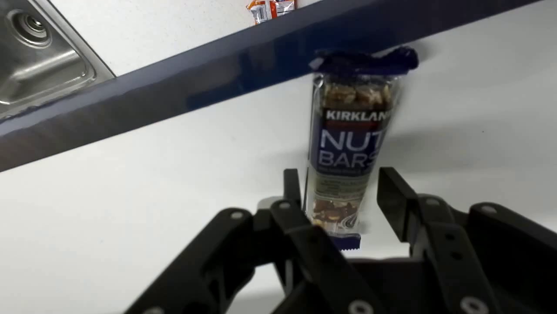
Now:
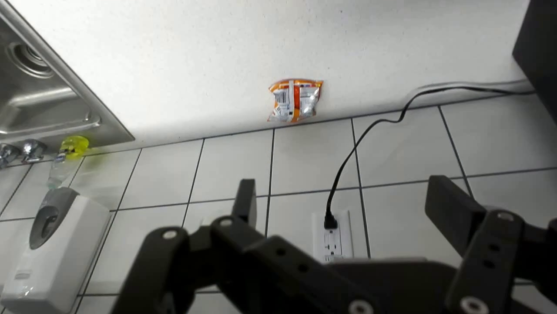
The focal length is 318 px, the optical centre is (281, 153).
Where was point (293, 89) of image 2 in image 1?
[269, 5]
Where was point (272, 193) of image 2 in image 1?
hidden
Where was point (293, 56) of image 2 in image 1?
out of view
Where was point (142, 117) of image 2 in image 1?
[133, 65]
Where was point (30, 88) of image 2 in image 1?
[30, 60]
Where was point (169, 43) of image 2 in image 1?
out of view
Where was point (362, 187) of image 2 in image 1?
hidden
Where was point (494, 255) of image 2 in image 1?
on the gripper
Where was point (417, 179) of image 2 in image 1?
hidden
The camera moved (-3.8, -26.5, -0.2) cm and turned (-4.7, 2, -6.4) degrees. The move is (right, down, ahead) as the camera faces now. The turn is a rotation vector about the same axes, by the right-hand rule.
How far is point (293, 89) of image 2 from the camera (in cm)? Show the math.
Same point in image 1: (269, 5)
Lens distortion: small
With the camera's turn undone = (269, 5) rotated by (4.7, -2, 6.4) degrees = (276, -29)
Shift in y = -29 - 89 = -118 px
Pixels from centre = -29 - 153 = -182 px
Depth = (focal length * move down - pixels from centre * move ahead) / shift = (318 * (-26.5) - (-182) * (-0.2)) / (-118) = (-8427 - 36.4) / (-118) = -8463.4 / (-118) = 71.7 cm
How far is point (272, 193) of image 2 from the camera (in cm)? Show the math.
Same point in image 1: hidden, so can't triangulate
Depth by eye ≈ 72.2 cm
